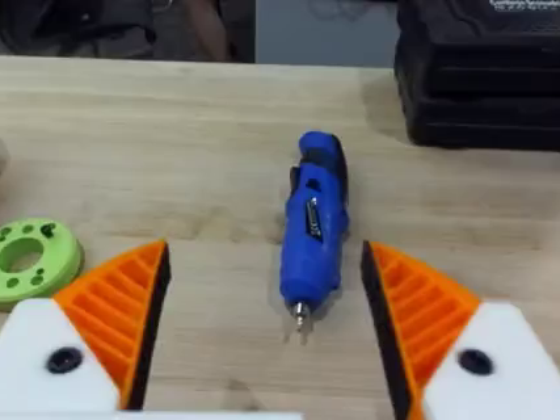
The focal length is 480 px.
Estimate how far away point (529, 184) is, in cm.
49.0
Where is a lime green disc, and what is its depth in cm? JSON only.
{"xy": [26, 257], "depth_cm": 42.4}
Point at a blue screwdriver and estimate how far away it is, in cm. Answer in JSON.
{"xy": [318, 202], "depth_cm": 41.5}
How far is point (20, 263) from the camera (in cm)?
42.0
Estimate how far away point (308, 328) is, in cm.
38.2
